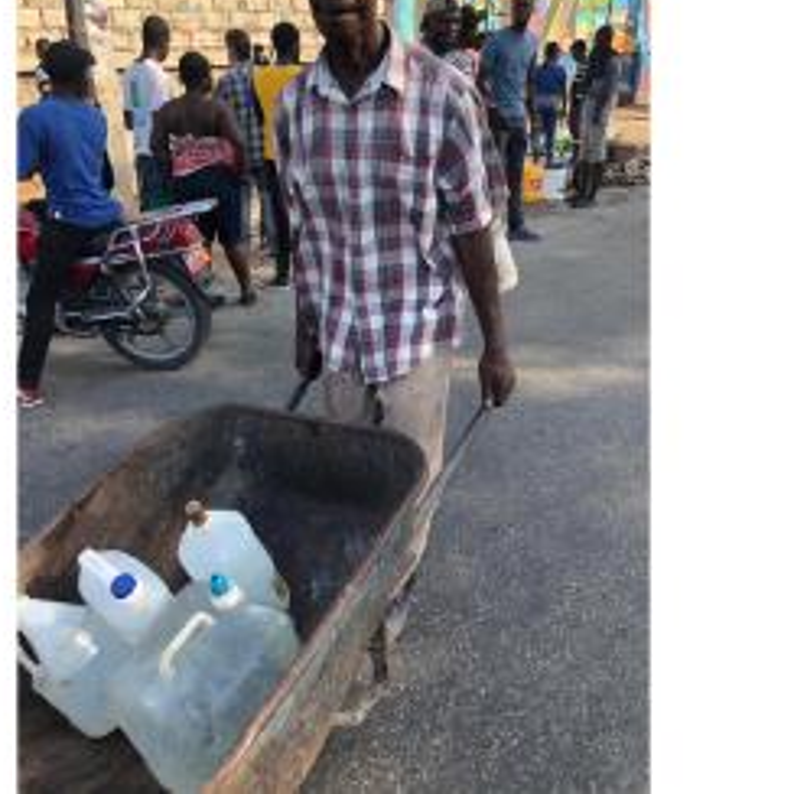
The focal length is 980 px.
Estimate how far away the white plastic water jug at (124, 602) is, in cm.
215.4
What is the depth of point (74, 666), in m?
2.135
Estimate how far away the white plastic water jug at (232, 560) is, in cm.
237.1
